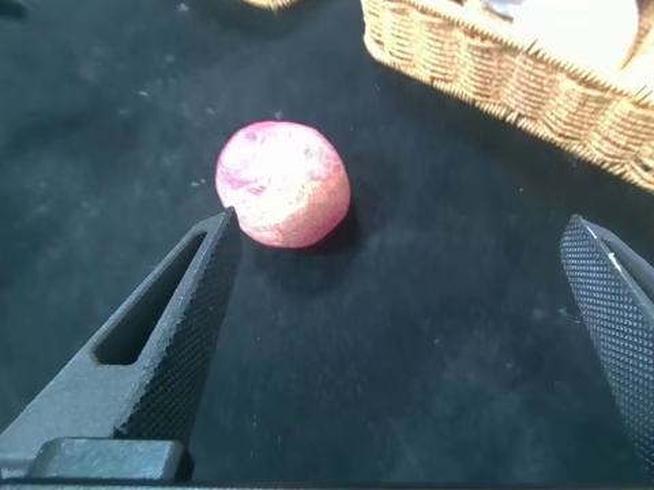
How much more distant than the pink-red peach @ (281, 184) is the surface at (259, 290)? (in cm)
~4.8 centimetres
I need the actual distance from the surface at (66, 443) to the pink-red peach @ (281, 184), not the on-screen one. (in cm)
~17.0 centimetres
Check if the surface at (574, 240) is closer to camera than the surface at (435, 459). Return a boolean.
true
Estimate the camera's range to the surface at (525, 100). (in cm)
~24.9 centimetres
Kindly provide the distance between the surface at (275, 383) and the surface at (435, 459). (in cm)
~9.5 centimetres
